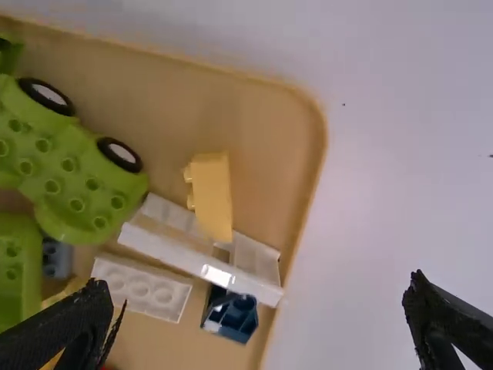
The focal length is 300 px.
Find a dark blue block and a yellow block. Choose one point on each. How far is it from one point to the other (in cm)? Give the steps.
Dark blue block: pixel (231, 315), depth ≈ 18.8 cm
Yellow block: pixel (210, 194), depth ≈ 17.2 cm
Offset in the image plane ≈ 7.7 cm
Depth offset = 18.8 − 17.2 = 1.6 cm
Distance = √(offset in the image plane² + depth offset²) = √(7.7² + 1.6²) = 7.9 cm
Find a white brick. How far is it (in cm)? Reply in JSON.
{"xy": [142, 287], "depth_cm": 20.5}
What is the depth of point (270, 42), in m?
0.181
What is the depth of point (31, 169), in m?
0.159
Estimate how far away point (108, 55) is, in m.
0.175
